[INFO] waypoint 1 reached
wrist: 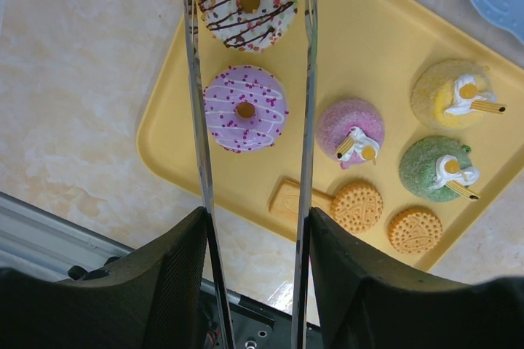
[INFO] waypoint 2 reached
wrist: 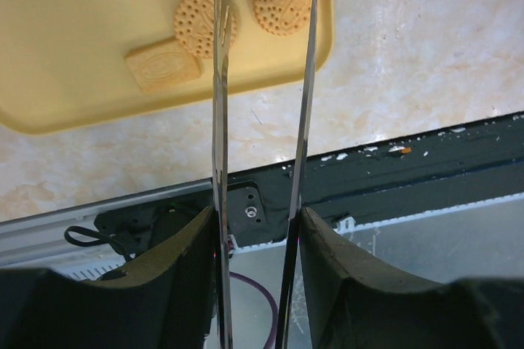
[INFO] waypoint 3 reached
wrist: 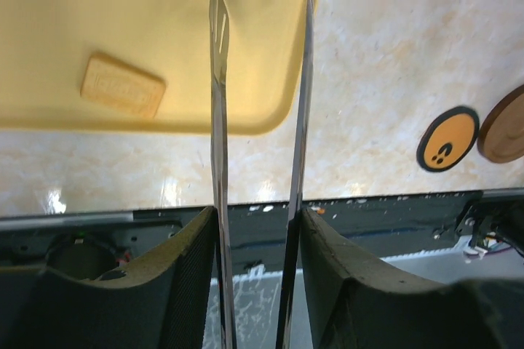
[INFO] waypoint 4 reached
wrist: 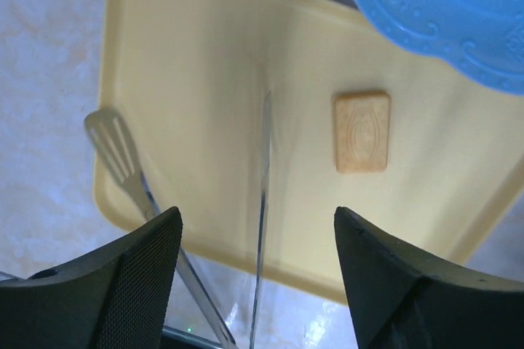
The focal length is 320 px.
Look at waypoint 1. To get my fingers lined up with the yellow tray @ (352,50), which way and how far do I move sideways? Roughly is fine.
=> 75 millimetres to the right
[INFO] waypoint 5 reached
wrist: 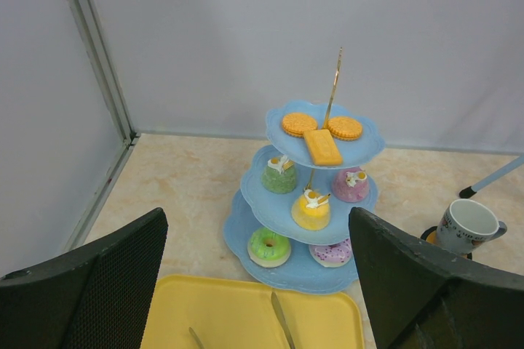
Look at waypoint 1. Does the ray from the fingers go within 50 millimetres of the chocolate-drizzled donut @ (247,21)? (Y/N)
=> Y
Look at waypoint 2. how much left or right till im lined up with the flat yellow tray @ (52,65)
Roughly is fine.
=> 173 millimetres to the left
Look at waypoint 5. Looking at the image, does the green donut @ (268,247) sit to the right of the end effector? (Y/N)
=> Y
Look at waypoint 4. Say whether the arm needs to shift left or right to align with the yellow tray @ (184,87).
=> Left
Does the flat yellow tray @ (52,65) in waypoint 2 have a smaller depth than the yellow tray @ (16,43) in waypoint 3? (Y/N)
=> N
